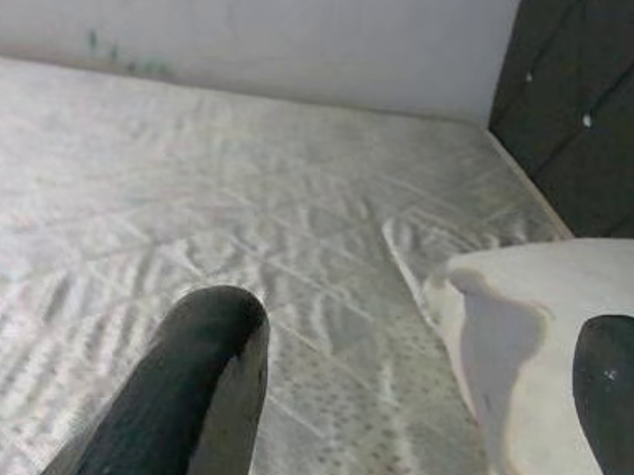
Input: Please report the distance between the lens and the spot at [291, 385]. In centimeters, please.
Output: 66.1 centimeters
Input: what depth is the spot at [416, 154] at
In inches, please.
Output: 50.2 inches
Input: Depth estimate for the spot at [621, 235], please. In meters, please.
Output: 0.928 meters
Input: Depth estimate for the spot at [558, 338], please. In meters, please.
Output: 0.556 meters
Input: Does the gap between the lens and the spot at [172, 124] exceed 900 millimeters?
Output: yep
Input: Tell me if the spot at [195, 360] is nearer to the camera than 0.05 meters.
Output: nope
